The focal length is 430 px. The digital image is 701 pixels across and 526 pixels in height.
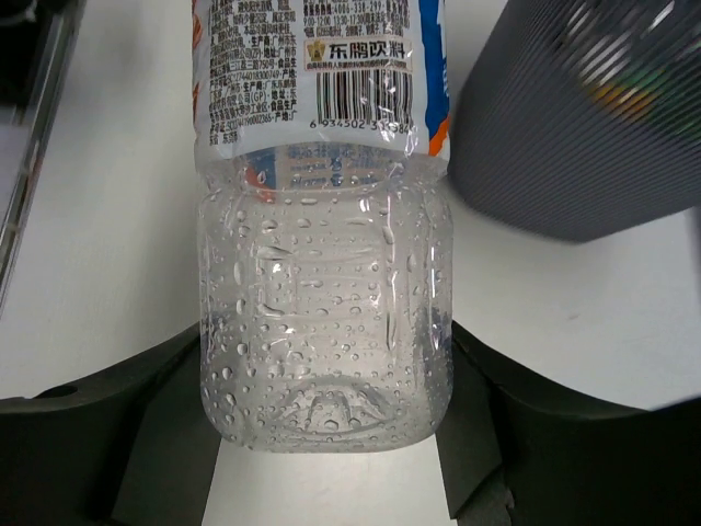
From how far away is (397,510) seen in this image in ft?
1.198

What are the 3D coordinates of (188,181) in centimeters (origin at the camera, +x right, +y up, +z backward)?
(-15.3, 8.3, -40.4)

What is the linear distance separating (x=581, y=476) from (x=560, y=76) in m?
0.285

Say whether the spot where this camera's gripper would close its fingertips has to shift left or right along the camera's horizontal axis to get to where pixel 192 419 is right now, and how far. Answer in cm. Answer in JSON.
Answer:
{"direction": "left", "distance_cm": 3.2}

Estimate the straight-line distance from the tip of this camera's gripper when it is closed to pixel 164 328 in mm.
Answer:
270

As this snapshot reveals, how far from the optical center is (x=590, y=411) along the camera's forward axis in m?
0.064

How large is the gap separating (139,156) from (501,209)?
1.169 feet

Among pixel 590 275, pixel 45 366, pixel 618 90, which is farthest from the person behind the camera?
pixel 590 275

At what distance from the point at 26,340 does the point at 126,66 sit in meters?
0.274

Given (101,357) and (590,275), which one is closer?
(101,357)

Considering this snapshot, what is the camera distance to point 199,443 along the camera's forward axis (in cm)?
10.8

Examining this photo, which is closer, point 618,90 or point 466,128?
point 618,90

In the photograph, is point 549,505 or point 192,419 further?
point 192,419

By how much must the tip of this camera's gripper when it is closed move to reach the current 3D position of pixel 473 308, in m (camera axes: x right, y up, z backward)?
(0.128, -0.022, -0.275)

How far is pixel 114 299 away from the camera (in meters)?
0.367

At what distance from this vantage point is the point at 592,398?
0.080 meters

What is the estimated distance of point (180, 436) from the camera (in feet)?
0.312

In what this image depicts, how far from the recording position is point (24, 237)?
14.44 inches

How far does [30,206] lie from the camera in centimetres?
37.4

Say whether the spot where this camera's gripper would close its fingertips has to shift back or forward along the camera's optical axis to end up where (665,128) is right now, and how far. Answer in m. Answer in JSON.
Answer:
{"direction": "forward", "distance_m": 0.109}

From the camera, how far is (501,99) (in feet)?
1.136

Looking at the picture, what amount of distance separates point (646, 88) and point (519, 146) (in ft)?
0.348

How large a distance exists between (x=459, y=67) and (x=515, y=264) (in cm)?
24.0

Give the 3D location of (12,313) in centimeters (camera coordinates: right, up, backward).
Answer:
(-28.0, -3.7, -35.1)

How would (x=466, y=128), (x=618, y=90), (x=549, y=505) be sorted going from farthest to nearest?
(x=466, y=128)
(x=618, y=90)
(x=549, y=505)

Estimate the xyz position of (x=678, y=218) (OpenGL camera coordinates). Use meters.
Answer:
(0.384, 0.060, -0.497)

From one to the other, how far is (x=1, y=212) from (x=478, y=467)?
437 millimetres
